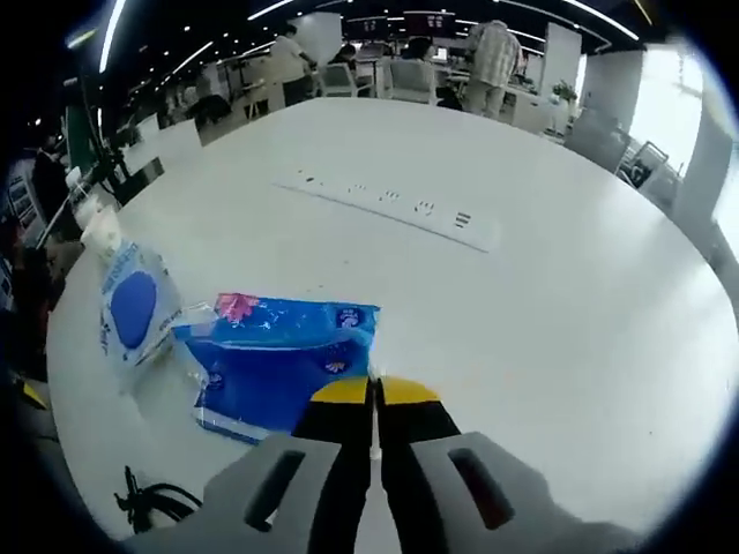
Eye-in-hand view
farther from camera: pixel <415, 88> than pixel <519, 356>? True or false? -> true
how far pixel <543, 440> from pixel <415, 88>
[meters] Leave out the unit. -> 2.250
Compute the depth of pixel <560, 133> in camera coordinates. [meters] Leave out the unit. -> 1.649
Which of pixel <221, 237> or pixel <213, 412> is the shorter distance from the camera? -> pixel <213, 412>
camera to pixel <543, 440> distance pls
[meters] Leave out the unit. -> 0.103
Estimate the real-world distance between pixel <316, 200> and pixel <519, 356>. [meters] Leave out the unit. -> 0.255
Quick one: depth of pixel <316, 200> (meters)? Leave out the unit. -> 0.270
